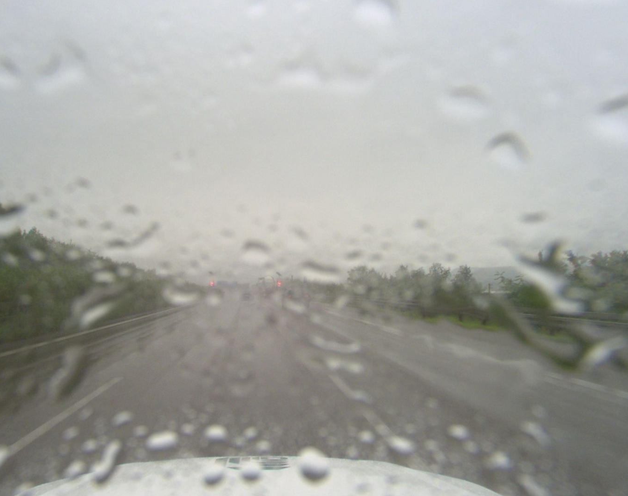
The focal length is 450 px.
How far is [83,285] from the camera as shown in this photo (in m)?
18.0

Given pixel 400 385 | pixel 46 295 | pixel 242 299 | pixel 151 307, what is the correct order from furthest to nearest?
pixel 242 299
pixel 151 307
pixel 46 295
pixel 400 385

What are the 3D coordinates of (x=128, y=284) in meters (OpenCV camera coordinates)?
(-12.07, 2.38, 27.35)

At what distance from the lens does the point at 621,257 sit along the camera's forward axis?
60.5 metres

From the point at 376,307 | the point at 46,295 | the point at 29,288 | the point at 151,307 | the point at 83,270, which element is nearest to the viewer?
the point at 29,288

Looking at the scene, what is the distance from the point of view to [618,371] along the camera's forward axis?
8.98 m

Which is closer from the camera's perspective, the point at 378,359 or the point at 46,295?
the point at 378,359

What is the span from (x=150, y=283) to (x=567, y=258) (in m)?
25.1

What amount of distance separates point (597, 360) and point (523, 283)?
14.2m

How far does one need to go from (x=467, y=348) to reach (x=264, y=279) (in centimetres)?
6475

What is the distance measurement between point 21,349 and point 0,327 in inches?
48.1

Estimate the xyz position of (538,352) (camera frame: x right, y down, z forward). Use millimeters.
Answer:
(5000, 2444, 11171)

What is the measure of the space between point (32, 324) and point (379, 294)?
36594 mm

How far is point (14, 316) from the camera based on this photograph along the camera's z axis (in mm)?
11825

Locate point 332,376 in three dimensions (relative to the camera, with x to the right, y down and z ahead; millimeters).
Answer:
(250, 2198, 7654)

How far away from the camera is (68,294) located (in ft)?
53.3

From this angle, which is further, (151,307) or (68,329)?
(151,307)

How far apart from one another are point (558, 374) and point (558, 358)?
2468 mm

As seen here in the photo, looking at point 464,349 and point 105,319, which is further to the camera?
point 105,319

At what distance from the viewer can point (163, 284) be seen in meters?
38.5

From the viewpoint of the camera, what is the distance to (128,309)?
2395 cm

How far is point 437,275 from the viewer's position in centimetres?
3551

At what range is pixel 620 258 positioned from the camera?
6030 centimetres
